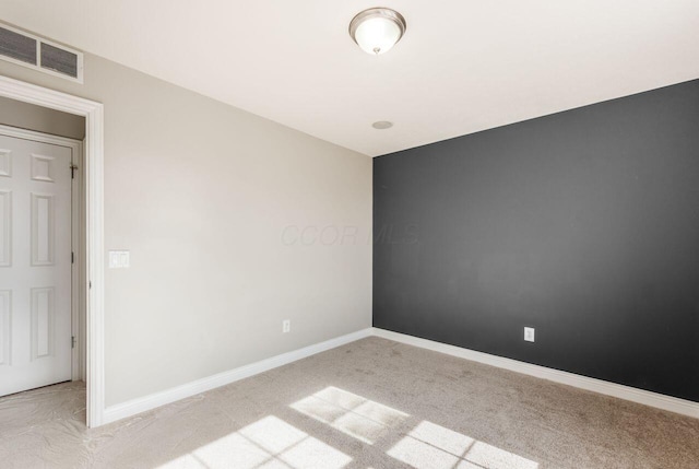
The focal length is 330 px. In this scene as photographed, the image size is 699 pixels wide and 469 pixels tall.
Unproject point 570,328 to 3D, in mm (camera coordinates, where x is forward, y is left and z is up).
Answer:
(2924, -1968, -836)

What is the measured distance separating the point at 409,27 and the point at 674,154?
2.28 metres

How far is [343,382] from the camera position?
293cm

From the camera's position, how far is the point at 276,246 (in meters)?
3.33

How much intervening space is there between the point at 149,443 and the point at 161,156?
1.95m

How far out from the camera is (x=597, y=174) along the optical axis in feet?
9.22

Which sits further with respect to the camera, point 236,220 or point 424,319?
point 424,319

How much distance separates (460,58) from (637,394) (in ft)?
9.50

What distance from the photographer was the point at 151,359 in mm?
2445

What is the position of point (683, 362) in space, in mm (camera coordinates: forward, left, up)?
(2436, -2474, -947)

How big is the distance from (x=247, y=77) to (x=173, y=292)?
5.71 ft

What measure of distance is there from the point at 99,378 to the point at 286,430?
1.29m

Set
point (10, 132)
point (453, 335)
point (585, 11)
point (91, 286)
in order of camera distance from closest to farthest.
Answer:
point (585, 11), point (91, 286), point (10, 132), point (453, 335)

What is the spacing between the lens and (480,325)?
3475 millimetres

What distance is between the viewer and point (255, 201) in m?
3.13

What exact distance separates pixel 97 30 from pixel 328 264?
2.78 m

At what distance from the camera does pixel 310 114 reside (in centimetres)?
311

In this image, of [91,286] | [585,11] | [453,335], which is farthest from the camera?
[453,335]

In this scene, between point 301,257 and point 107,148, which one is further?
point 301,257

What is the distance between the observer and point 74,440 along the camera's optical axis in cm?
204

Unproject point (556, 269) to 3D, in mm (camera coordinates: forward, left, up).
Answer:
(3020, -1902, -321)

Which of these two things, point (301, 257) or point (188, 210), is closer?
point (188, 210)

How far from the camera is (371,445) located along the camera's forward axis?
2029 mm
